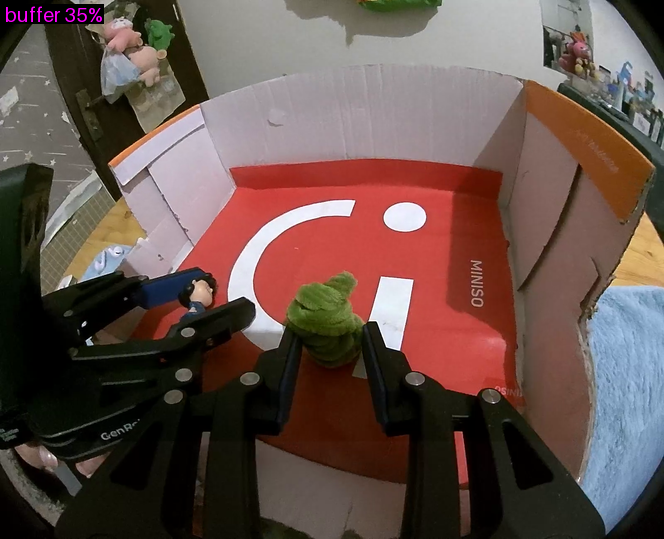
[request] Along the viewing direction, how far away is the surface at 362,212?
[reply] 19.8 cm.
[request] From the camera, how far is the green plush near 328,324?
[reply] 10.5 cm.
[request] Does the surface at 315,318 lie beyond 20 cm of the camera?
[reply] Nope.
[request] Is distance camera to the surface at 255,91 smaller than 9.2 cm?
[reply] Nope.
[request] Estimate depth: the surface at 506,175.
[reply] 15.3 cm.
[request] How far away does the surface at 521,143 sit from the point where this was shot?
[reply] 13.0 cm.
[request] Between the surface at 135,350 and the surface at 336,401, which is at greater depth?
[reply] The surface at 336,401.
